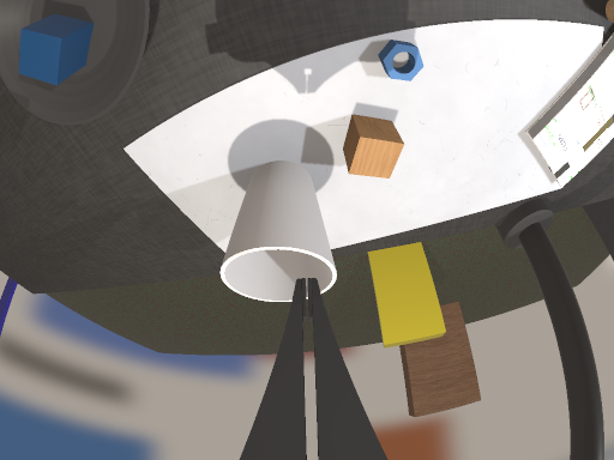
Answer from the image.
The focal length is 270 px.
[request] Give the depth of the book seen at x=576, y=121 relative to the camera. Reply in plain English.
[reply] The camera is separated from the book seen at x=576, y=121 by 161 mm.
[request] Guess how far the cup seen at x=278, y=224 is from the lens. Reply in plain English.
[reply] The cup seen at x=278, y=224 is at a depth of 171 mm.
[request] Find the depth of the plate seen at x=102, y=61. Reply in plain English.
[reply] Along the camera's viewing axis, the plate seen at x=102, y=61 is 133 mm out.
